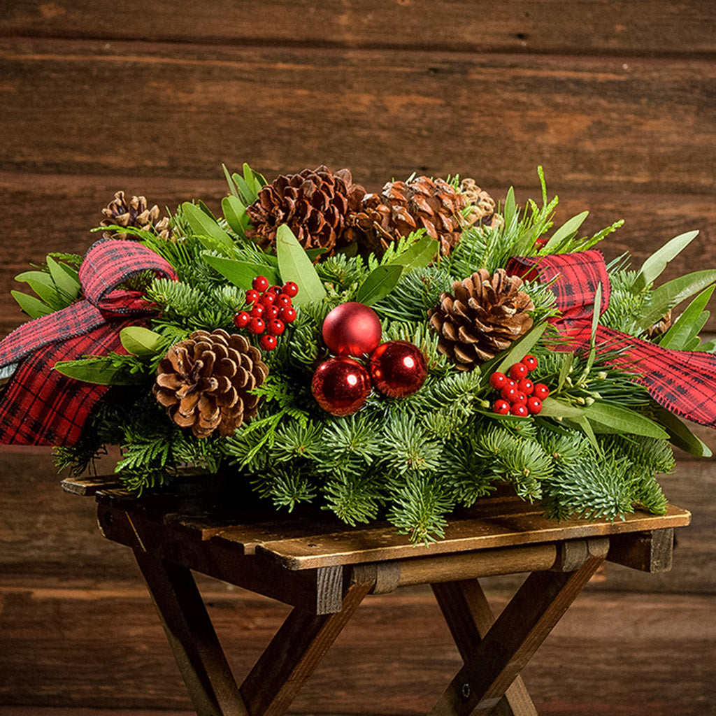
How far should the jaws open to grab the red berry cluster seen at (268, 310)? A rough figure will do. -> I'd estimate 45 mm.
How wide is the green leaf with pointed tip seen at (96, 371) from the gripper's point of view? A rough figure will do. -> About 19 mm across.
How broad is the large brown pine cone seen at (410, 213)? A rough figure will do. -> Looks like 68 mm.
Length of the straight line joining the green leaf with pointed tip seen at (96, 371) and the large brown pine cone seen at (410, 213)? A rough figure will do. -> Approximately 295 mm.
